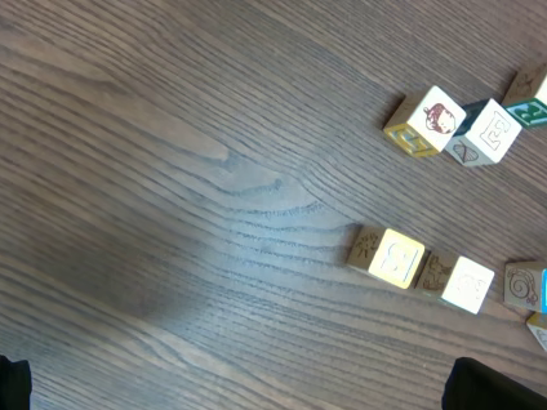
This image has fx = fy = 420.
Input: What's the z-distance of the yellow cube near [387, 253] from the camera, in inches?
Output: That's 10.3 in.
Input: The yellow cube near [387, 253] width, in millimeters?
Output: About 41 mm.
